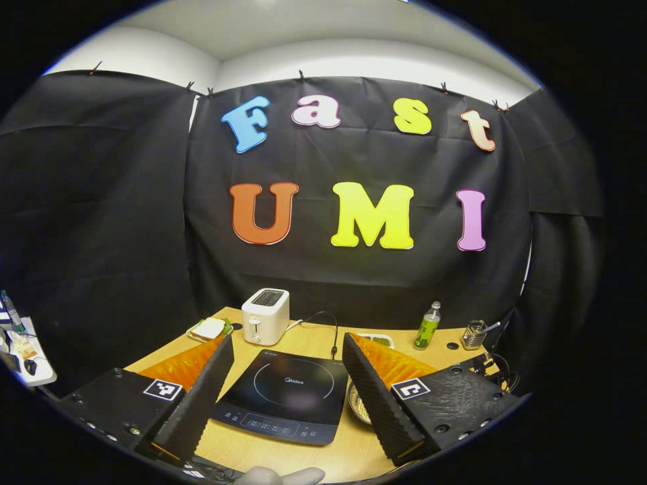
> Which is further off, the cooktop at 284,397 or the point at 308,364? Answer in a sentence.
Between the cooktop at 284,397 and the point at 308,364, the one lying at greater depth is the point at 308,364.
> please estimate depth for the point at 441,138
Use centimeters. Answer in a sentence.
The distance between the lens and the point at 441,138 is 75 centimeters.
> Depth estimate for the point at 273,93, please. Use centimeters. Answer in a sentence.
From the viewpoint of this photo, the point at 273,93 is 81 centimeters away.
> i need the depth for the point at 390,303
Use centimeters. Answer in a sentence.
Along the camera's viewing axis, the point at 390,303 is 82 centimeters out.
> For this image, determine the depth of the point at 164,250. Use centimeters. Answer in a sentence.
From the lens, the point at 164,250 is about 74 centimeters away.
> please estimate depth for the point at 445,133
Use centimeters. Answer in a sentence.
From the lens, the point at 445,133 is about 75 centimeters away.
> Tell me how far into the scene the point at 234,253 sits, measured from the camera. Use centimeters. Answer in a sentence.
The distance from the camera to the point at 234,253 is 87 centimeters.
